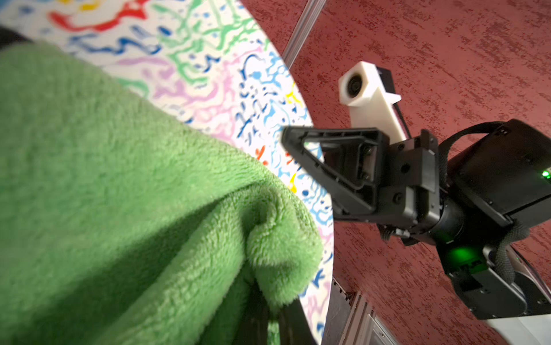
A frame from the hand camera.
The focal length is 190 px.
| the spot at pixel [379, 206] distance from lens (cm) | 14 |
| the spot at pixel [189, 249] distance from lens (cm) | 6 |
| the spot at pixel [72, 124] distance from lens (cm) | 5 |
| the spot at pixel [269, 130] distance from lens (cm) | 13 |
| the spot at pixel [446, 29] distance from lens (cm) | 44 |
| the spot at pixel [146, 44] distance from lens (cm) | 9 |
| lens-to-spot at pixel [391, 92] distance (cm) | 19 |
